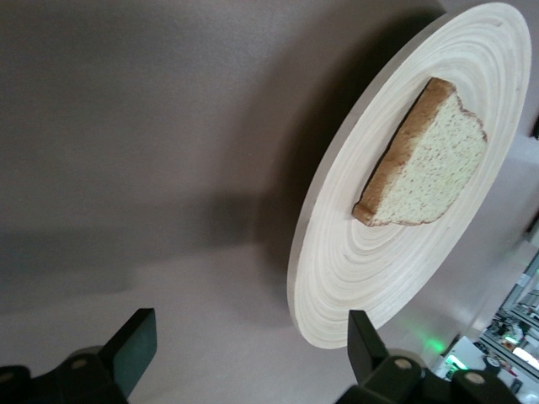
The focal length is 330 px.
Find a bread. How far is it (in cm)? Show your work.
Location: (436, 149)
Endpoints: (395, 222), (462, 105)
Size in pixels = sqrt((462 - 395)^2 + (222 - 105)^2) = 135 px
Actual size: about 10.5 cm
Depth = focal length * actual size / size in pixels = 330 * 10.5 / 135 = 25.7 cm
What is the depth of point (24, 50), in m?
0.109
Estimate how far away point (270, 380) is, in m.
0.346
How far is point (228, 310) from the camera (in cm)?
24.5
